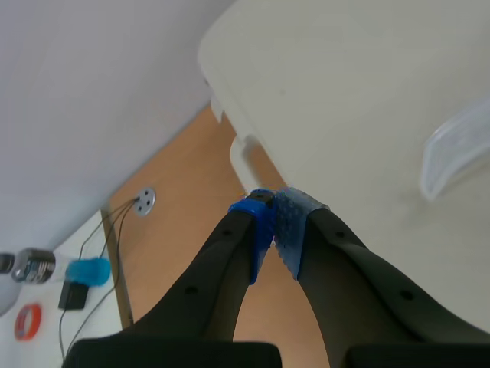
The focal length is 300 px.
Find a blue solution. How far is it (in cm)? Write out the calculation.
Location: (93, 271)
Endpoints: (88, 259), (88, 285)
Apparent size = 285 - 259 = 26 px
Actual size ≈ 6.0 cm
Distance from the camera = focal length · actual size / apparent size = 300 · 6.0 / 26 = 69.2 cm
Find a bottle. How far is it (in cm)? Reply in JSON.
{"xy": [34, 266], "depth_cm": 58.5}
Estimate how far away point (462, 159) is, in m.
0.23
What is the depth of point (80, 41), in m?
0.52
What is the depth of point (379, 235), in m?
0.24
